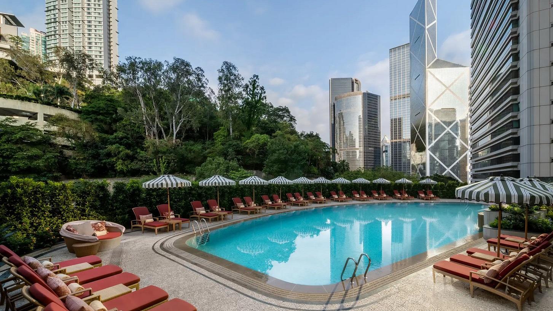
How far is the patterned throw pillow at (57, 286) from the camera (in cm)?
303.9
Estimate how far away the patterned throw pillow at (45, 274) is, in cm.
332.2
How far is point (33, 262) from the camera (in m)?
3.607
